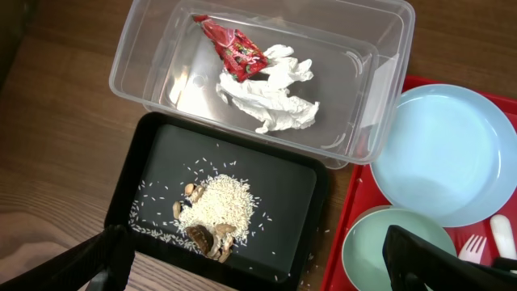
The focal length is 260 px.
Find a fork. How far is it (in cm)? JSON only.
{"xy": [471, 253], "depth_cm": 33.3}
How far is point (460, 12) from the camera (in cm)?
37.6
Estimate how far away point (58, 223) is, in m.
0.401
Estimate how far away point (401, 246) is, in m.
0.084
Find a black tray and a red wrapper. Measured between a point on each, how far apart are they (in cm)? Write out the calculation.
Black tray: at (173, 142), depth ≈ 39.3 cm
Red wrapper: at (243, 57), depth ≈ 36.6 cm
Difference in the image plane ≈ 15.9 cm
Depth difference = 39.3 - 36.6 = 2.7 cm
Distance = sqrt(difference in the image plane^2 + depth difference^2) = sqrt(15.9^2 + 2.7^2) = 16.1 cm
